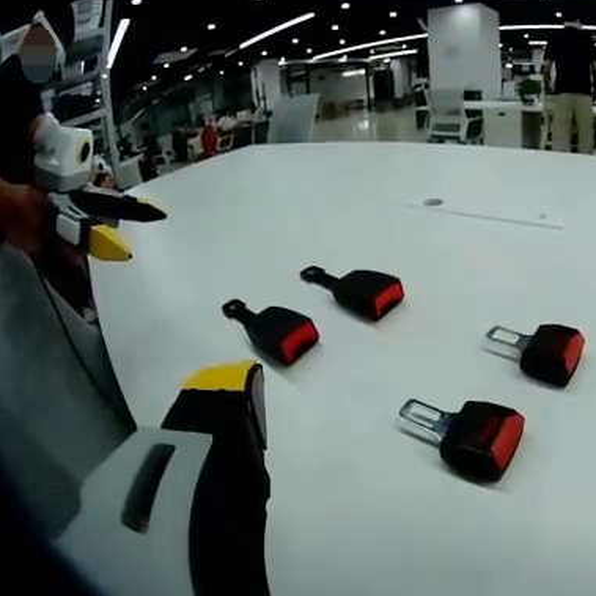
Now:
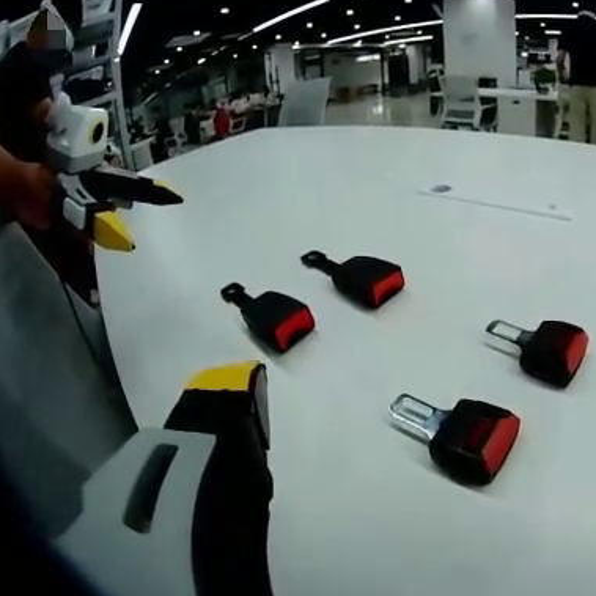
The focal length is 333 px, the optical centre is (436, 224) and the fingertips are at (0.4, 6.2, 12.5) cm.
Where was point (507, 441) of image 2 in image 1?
[513, 438]
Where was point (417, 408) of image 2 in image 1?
[425, 412]
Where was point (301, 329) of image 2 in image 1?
[306, 342]
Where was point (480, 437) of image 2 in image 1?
[488, 436]
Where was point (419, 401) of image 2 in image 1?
[426, 406]
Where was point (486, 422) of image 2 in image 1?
[494, 421]
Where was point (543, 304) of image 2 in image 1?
[538, 309]
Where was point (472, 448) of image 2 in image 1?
[482, 446]
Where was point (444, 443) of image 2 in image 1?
[454, 443]
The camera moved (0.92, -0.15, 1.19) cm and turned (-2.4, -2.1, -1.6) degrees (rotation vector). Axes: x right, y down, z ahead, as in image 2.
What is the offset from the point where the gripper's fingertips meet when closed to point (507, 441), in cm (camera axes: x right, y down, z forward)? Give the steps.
Match in image 1: (513, 438)
Lens distortion: too large to triangulate
Depth by eye ~ 17.4 cm
Right of the camera ~ 4.5 cm
Down from the camera ~ 13.6 cm
Offset = (right, down, depth) - fingertips = (4.5, 13.6, 17.4) - (0.4, 6.2, 12.5) = (4.1, 7.4, 4.9) cm
Between the fingers? no
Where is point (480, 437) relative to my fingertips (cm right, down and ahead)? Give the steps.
Match in image 1: (488, 436)
Lens distortion: large, but it mostly cancels out here
With the camera's turn undone = (488, 436) rotated by (2.4, 2.1, 1.6) degrees = (493, 420)
Shift in y = 420 - 437 = -17 px
Pixels from centre = 420 - 224 = 196 px
Depth = (focal length * move down - pixels from centre * move ahead) / shift = (333 * (-0.15) - 196 * 1.19) / (-17) = (-49.95 - 233.24) / (-17) = -283.19 / (-17) = 16.7 cm
Right of the camera ~ 2.6 cm
Down from the camera ~ 12.7 cm
Offset = (right, down, depth) - fingertips = (2.6, 12.7, 16.7) - (0.4, 6.2, 12.5) = (2.2, 6.5, 4.2) cm
Between the fingers? no
